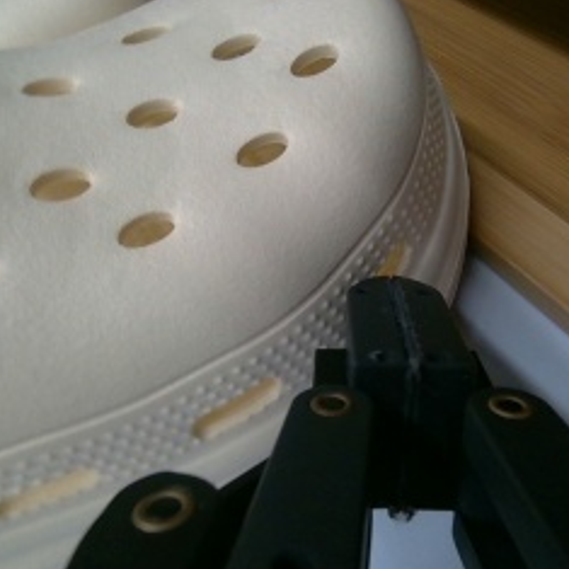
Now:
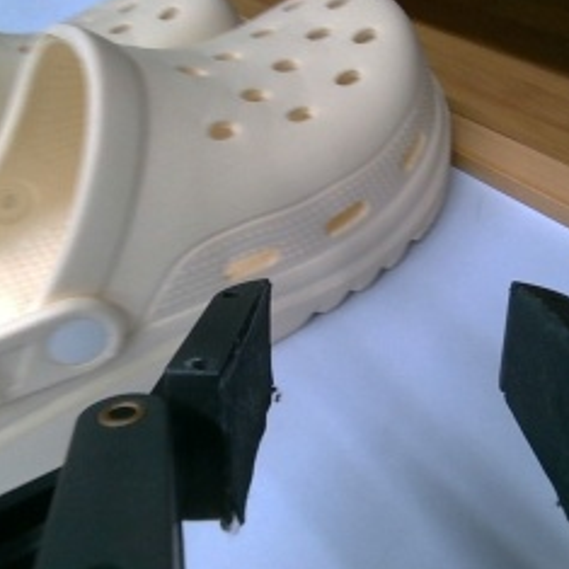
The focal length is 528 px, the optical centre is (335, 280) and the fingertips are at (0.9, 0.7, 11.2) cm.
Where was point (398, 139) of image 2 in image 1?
[347, 273]
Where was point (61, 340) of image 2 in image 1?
out of view
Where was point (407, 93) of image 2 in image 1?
[372, 187]
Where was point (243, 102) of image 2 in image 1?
[28, 204]
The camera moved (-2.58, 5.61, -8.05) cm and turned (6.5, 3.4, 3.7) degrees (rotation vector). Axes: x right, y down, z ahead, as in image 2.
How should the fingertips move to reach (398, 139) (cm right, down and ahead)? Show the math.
Same point in image 1: (347, 273)
Lens distortion: small
Corrected for the turn = (347, 273) rotated by (-6.5, -3.4, -3.7) degrees = (317, 333)
Disparity in y = 333 - 139 = 194 px
Pixels from centre = 333 - 280 = 53 px
Depth = (focal length · move down - pixels from centre · move ahead) / disparity = (528 · 5.61 - 53 · (-8.05)) / 194 = (2962.08 - (-426.65)) / 194 = 3388.73 / 194 = 17.5 cm
Right of the camera = (x - centre x) · depth / focal length = (398 - 335) · 17.5 / 528 = 2.1 cm
Down from the camera = (y - centre y) · depth / focal length = (139 - 280) · 17.5 / 528 = -4.7 cm
From the fingertips = (right, down, depth) - fingertips = (2.1, -4.7, 17.5) - (0.9, 0.7, 11.2) = (1.2, -5.4, 6.3) cm
Would the fingertips close on that exact spot? no
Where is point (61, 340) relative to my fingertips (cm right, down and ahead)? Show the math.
Same point in image 1: out of view, so can't triangulate
Estimated depth ≈ 14.6 cm
Right of the camera = (x - centre x) · depth / focal length = (61 - 335) · 14.6 / 528 = -7.6 cm
Down from the camera = (y - centre y) · depth / focal length = (340 - 280) · 14.6 / 528 = 1.7 cm
From the fingertips = (right, down, depth) - fingertips = (-7.6, 1.7, 14.6) - (0.9, 0.7, 11.2) = (-8.5, 1.0, 3.4) cm
Would the fingertips close on that exact spot? no
